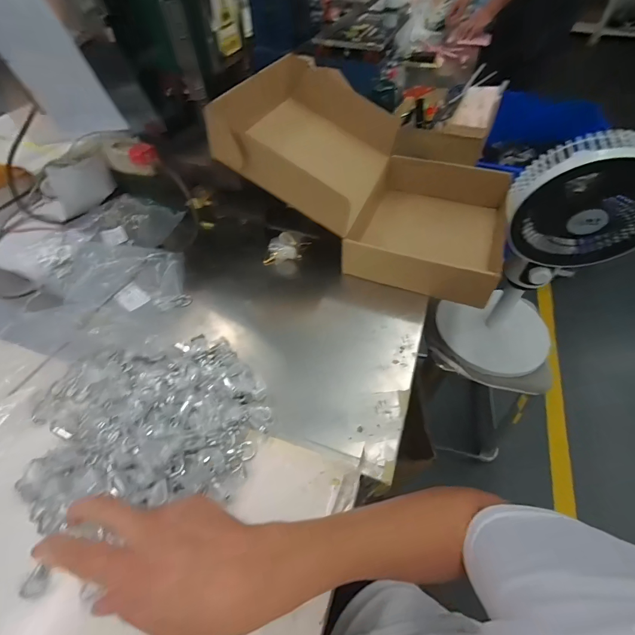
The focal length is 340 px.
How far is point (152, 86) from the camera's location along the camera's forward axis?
0.688m

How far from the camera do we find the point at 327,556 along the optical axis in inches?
10.94

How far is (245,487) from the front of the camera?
1.385 ft

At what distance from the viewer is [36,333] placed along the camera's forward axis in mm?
548

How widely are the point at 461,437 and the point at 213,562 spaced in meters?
1.091

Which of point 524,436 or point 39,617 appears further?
point 524,436

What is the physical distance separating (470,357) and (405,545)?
666mm

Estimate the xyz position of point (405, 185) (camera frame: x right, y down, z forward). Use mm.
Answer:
(199, -299, 777)

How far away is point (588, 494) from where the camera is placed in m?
1.994

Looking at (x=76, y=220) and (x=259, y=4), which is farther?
(x=259, y=4)

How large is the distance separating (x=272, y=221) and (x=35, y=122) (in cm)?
46.8

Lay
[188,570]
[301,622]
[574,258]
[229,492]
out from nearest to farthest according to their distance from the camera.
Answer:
1. [188,570]
2. [301,622]
3. [229,492]
4. [574,258]

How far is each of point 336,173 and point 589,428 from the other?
205.8 cm

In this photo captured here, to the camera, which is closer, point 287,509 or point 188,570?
point 188,570

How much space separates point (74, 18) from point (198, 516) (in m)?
0.664

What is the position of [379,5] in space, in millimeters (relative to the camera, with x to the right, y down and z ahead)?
(251, -1265, 1395)

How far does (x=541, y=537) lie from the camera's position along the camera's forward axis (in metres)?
0.276

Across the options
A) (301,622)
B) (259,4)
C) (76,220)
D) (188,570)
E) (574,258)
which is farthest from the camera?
(259,4)

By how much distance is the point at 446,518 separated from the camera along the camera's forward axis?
0.328 meters

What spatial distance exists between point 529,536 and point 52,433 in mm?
549

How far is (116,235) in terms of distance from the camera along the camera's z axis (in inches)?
27.81

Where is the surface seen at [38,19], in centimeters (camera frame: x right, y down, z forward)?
(-46.4, -49.6, 57.2)

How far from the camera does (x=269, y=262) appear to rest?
26.69 inches
